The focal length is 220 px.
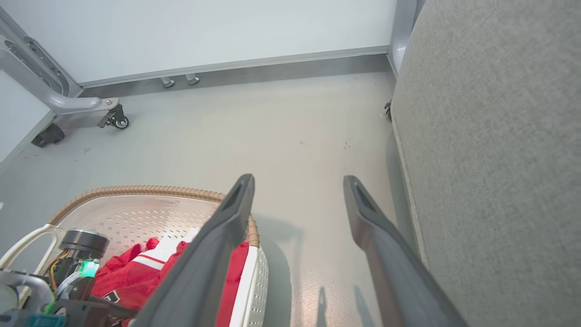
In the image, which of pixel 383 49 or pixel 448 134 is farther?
pixel 383 49

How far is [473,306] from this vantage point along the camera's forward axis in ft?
0.440

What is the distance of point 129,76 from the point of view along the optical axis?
0.632 metres

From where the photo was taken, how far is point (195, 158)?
1.647 feet

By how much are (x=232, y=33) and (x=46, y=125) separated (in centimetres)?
56.8

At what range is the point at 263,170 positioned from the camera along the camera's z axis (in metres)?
0.450

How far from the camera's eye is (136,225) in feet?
1.102

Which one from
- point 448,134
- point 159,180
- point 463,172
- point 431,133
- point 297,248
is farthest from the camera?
point 159,180

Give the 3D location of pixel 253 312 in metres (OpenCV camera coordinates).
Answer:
(-0.033, 0.132, 0.193)

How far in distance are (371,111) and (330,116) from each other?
0.091m

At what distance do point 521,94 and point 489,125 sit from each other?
23 mm

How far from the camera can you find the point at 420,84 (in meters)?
0.228

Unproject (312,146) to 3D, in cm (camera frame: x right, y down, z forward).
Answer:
(4.7, -3.2, 46.8)

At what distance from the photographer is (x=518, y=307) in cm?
10.2

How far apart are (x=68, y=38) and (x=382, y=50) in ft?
2.627

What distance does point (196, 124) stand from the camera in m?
0.573

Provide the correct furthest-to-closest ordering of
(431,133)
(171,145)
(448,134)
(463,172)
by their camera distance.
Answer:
(171,145), (431,133), (448,134), (463,172)

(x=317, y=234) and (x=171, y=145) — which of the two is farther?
(x=171, y=145)

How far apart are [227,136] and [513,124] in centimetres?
49.3

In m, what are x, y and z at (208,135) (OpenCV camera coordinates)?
(-0.199, -0.065, 0.540)

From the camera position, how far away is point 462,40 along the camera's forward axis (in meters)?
0.167

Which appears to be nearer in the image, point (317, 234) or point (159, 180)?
point (317, 234)

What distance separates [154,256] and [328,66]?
0.602 metres
